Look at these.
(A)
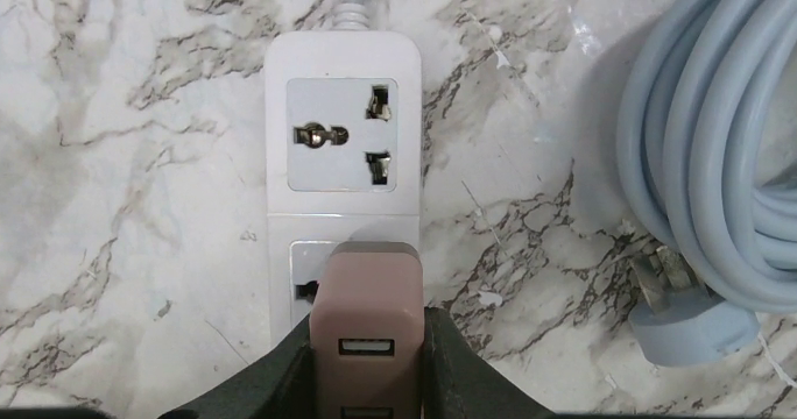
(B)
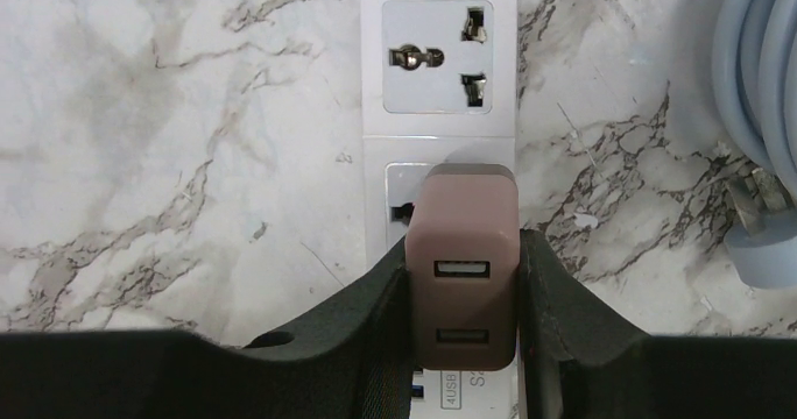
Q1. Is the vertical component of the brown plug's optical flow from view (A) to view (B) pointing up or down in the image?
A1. up

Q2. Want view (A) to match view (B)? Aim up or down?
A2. down

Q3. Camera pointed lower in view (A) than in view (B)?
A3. no

